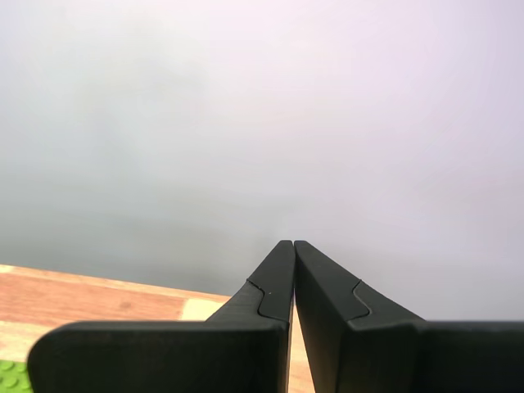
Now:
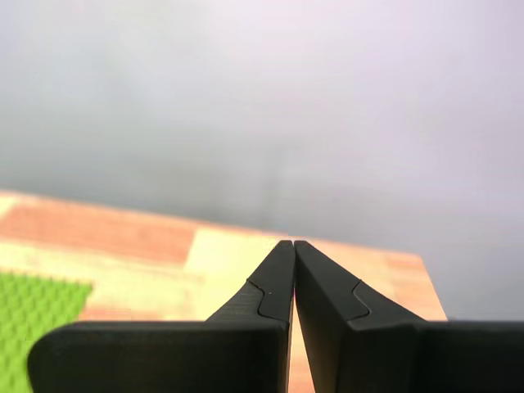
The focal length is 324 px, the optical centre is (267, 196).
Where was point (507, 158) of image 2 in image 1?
[508, 210]
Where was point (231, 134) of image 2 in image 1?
[225, 193]
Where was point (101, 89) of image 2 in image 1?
[93, 151]
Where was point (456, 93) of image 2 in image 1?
[450, 148]
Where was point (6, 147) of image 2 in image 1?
out of view
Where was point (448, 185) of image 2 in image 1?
[451, 240]
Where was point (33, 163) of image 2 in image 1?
[17, 226]
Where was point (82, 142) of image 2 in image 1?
[70, 203]
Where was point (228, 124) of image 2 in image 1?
[222, 183]
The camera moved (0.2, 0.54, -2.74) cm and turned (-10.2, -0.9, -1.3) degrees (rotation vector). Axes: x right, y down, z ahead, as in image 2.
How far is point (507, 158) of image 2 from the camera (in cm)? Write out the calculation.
In image 1: (508, 210)
Lens distortion: small
Without the rotation = (508, 210) rotated by (10.2, 0.9, 1.3) degrees = (518, 158)
Parallax in x = 518 - 507 = 11 px
Pixels from centre = 518 - 267 = 251 px
Depth = (focal length * move right - pixels from centre * move ahead) / parallax = (324 * 0.2 - 251 * (-2.74)) / 11 = (64.8 - (-687.74)) / 11 = 752.54 / 11 = 68.4 cm
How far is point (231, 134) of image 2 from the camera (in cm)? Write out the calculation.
In image 1: (225, 193)
Lens distortion: small
Without the rotation = (225, 193) rotated by (10.2, 0.9, 1.3) degrees = (230, 134)
Parallax in x = 230 - 231 = -1 px, too small to triangulate
Depth ≈ 68.3 cm
